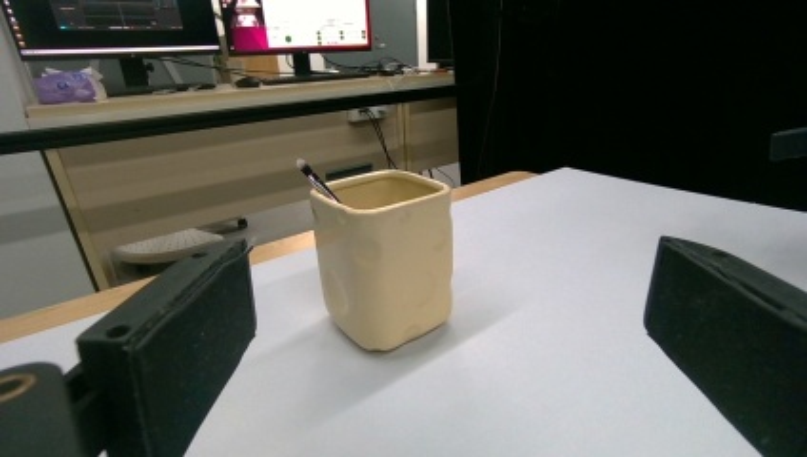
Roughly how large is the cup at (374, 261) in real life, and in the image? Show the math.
True size ≈ 13.6 cm
Edge pixels: (374, 172), (374, 351)
Apparent size = 351 - 172 = 179 px
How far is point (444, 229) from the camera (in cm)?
28.4
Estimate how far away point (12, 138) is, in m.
0.806
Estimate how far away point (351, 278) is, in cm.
27.0
